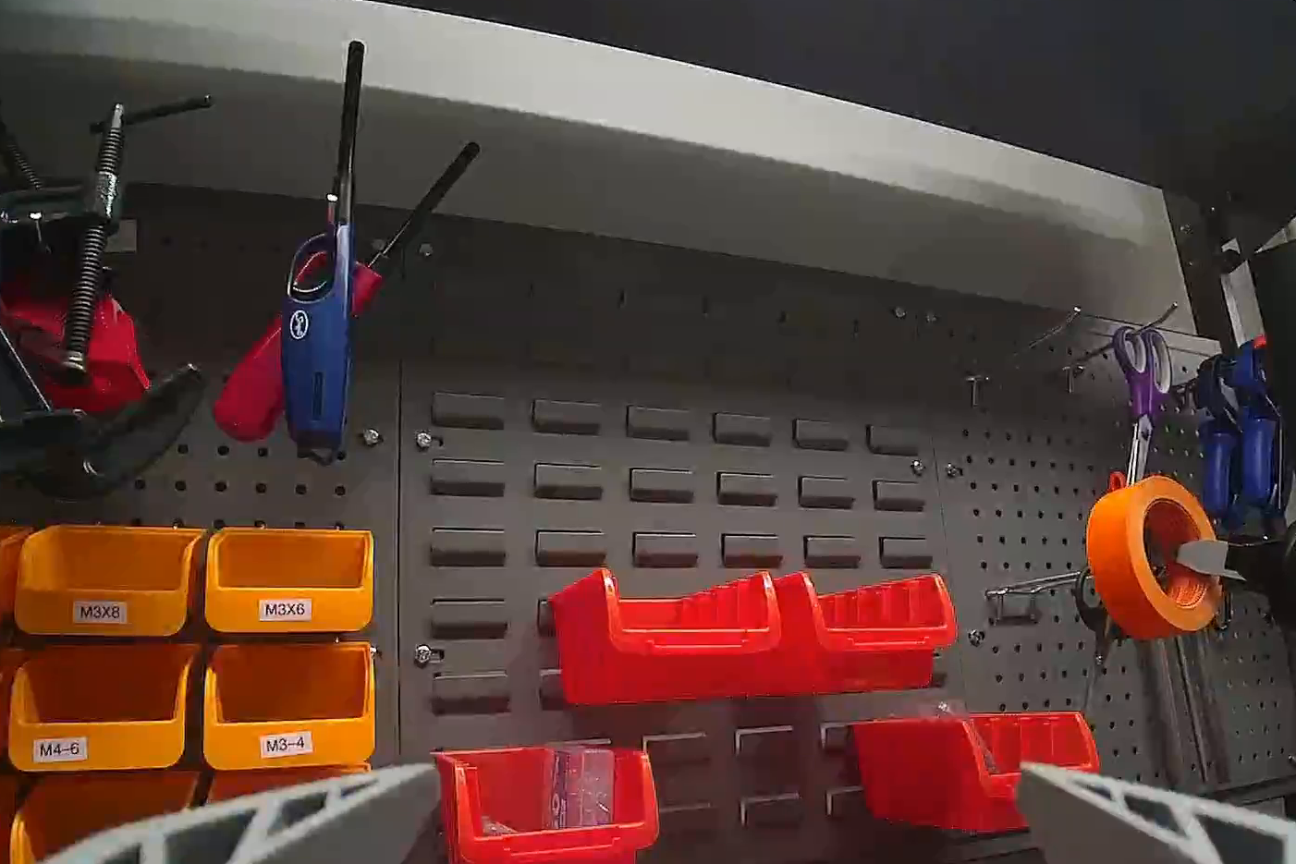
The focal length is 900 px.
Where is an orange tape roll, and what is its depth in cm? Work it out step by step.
Location: (1156, 600)
Edge pixels: (1143, 482), (1162, 638)
Size in pixels = √((1162 - 1143)² + (638 - 482)²) = 157 px
Real size ≈ 11.3 cm
Distance = focal length × real size / size in pixels = 900 × 11.3 / 157 = 64.8 cm
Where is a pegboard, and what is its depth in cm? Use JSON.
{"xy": [664, 415], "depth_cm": 70.8}
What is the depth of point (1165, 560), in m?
0.655
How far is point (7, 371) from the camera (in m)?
0.428
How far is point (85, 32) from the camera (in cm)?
69.6
